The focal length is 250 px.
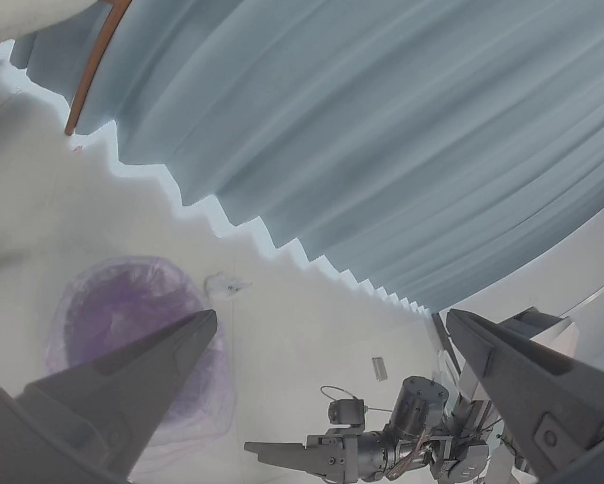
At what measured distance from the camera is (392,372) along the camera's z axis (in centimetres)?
121.6

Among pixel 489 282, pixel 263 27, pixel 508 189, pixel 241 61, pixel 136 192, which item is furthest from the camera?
pixel 489 282

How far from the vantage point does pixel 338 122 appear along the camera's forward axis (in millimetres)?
560

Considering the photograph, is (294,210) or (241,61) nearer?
(241,61)

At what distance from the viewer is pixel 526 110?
0.521m

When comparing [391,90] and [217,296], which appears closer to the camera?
[391,90]

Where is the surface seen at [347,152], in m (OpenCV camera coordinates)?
(0.141, -0.277, 0.725)

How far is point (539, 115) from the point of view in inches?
20.45

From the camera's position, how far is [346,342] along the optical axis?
3.448 ft

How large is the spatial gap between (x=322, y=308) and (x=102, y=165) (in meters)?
0.922

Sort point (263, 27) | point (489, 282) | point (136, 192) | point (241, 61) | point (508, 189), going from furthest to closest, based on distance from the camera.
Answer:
point (489, 282)
point (508, 189)
point (136, 192)
point (241, 61)
point (263, 27)

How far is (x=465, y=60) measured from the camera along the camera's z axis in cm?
38.0

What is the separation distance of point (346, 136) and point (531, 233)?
5.090 feet

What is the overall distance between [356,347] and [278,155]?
0.895 m

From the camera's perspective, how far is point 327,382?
0.848 metres

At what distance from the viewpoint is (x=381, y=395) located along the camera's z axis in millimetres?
1044

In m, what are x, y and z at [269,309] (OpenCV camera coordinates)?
(-0.109, 0.223, 0.822)

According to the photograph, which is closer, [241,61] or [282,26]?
[282,26]

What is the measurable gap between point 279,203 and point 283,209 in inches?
0.97

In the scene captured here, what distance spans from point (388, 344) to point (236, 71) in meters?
1.449

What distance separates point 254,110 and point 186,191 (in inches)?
12.37

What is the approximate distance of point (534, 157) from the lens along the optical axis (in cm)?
67.9

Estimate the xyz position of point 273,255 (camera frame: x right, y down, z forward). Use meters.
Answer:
(-0.111, 0.052, 0.963)
